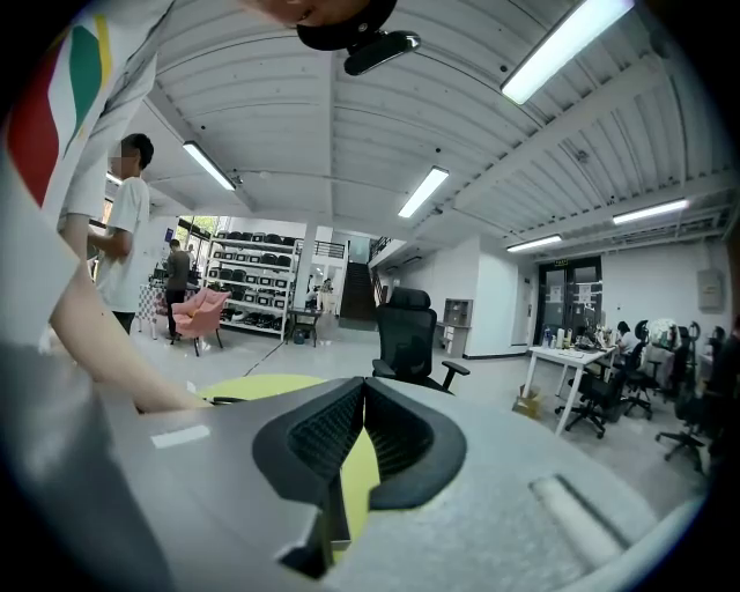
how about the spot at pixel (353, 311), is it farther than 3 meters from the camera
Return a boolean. True
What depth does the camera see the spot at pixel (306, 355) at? The camera is separated from the spot at pixel (306, 355) by 2.51 meters.
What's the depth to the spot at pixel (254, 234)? The depth of the spot at pixel (254, 234) is 3.09 meters.
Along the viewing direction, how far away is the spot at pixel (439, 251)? Along the camera's viewing axis, the spot at pixel (439, 251) is 4.35 meters out.
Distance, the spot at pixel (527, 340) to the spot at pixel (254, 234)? Straight-line distance, the spot at pixel (527, 340) to the spot at pixel (254, 234): 6.79 meters.
